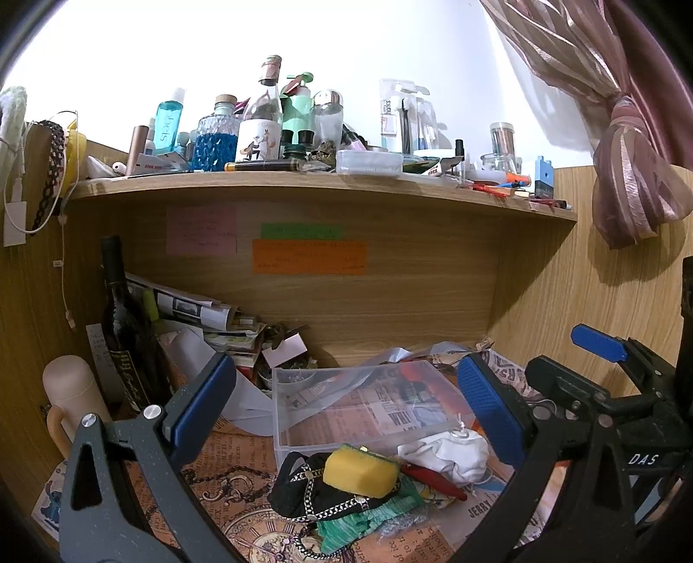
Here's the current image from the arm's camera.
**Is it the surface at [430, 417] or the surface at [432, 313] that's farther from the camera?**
Farther: the surface at [432, 313]

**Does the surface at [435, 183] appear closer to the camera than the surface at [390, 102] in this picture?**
Yes.

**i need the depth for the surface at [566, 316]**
Roughly 13.5 inches from the viewpoint.

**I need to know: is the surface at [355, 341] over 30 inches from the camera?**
No.

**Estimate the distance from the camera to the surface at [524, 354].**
Somewhere near 17.3 inches.

